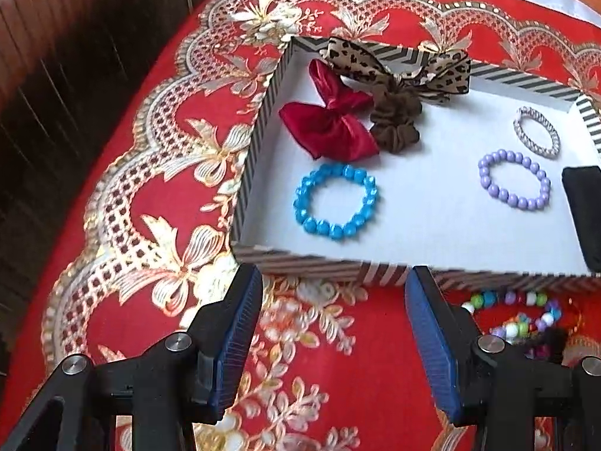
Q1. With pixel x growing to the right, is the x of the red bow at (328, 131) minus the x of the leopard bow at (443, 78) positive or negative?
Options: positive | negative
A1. negative

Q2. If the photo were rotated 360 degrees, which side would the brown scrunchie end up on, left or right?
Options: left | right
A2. right

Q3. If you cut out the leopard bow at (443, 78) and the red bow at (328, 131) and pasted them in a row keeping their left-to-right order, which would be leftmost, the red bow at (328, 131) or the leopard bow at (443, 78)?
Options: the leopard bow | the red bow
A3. the red bow

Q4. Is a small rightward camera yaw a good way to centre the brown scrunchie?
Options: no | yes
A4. yes

